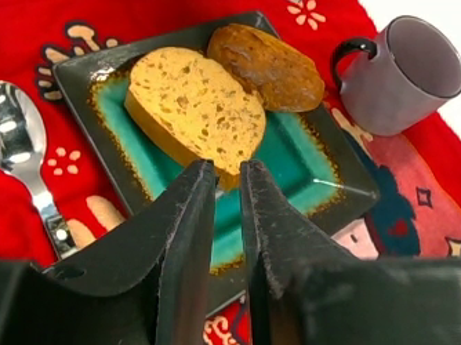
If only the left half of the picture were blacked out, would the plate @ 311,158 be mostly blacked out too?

no

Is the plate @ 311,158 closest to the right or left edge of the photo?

right

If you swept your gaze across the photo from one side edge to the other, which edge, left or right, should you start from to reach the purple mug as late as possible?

left

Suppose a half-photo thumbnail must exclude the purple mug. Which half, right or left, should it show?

left

